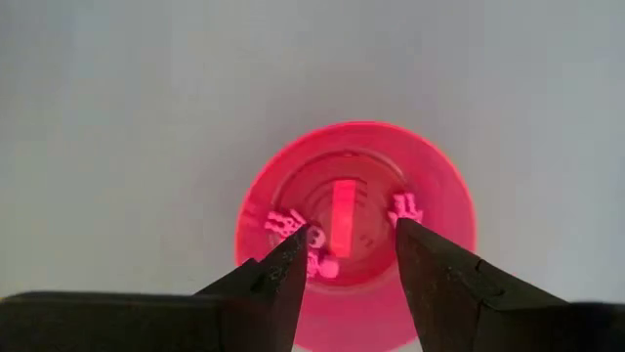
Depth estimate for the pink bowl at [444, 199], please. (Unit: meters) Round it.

0.17m

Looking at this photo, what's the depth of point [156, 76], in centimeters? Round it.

17cm

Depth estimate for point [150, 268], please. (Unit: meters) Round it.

0.19m

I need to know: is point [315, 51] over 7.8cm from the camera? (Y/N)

Y

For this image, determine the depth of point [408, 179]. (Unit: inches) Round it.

7in

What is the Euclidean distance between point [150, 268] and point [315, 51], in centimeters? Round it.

16cm

